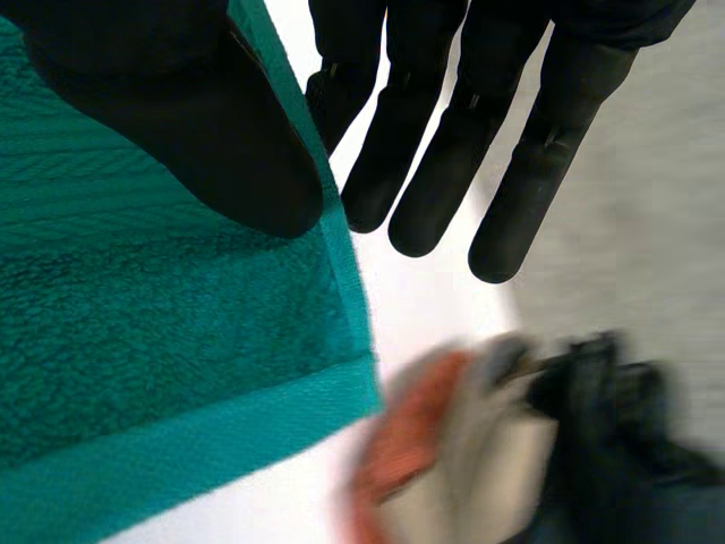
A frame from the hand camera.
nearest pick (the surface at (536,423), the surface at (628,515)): the surface at (628,515)
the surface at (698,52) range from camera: 46.3 centimetres
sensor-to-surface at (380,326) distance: 33.0 centimetres
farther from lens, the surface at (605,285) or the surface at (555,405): the surface at (605,285)
